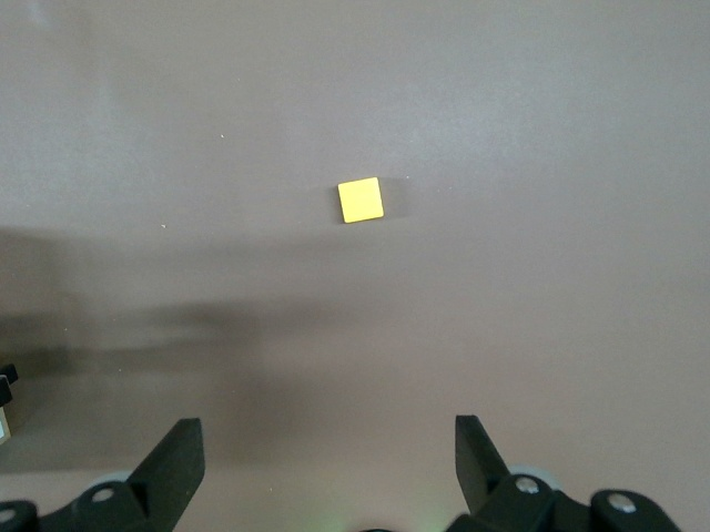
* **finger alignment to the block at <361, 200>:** right 19 mm; up 100 mm
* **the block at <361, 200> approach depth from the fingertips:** 388 mm
